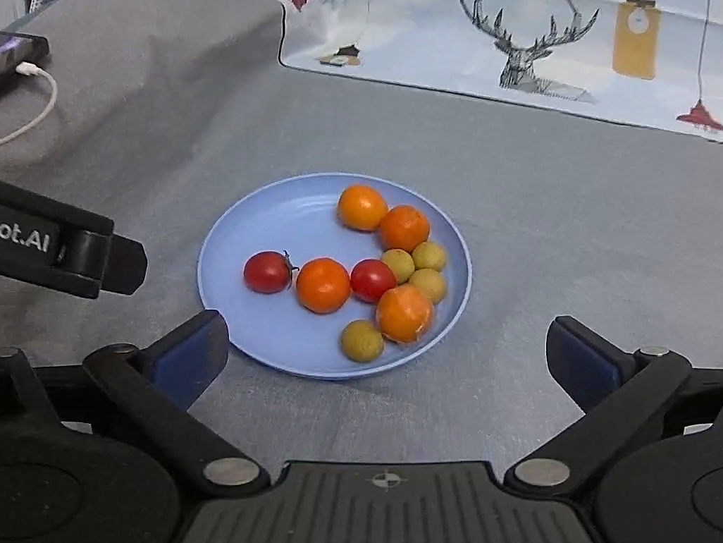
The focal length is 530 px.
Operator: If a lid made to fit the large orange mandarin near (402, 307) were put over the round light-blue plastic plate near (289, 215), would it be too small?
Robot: Yes
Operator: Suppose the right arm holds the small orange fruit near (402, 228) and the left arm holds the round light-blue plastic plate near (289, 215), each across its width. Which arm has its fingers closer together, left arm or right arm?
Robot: Right arm
